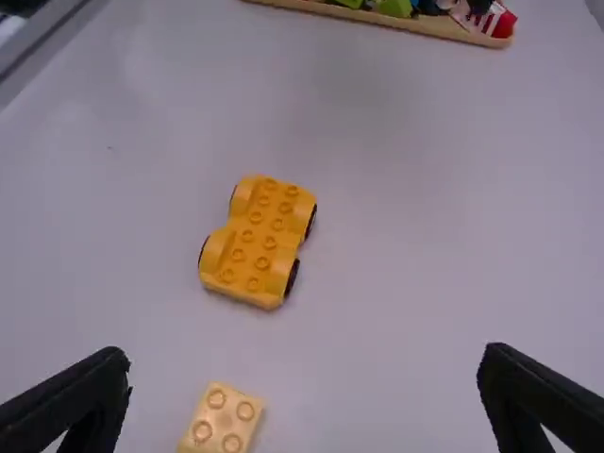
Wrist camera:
What's the camera's distance to pixel x=550, y=343? I need it in cm. Spell it out. Answer: twenty-six centimetres
What's the camera's distance to pixel x=72, y=244? I need it in cm. Spell it out. Answer: twenty-five centimetres
What's the camera's distance to pixel x=128, y=240? I need it in cm. Spell it out. Answer: twenty-six centimetres
What's the camera's distance to pixel x=501, y=230? I need it in cm. Spell it out. Answer: thirty-one centimetres
What's the camera's distance to pixel x=259, y=15? I need it in cm. Spell it out. Answer: forty-five centimetres
What's the camera's distance to pixel x=198, y=131? I need it in cm. Spell it out. Answer: thirty-three centimetres
Tell me how far into the scene pixel x=15, y=355 sits, measured from the camera. I need it in cm. Spell it out. Answer: twenty-one centimetres
Based on this photo, what's the distance between pixel x=198, y=131 and pixel x=550, y=343? I need it in cm. Spell it out. Answer: thirty-two centimetres
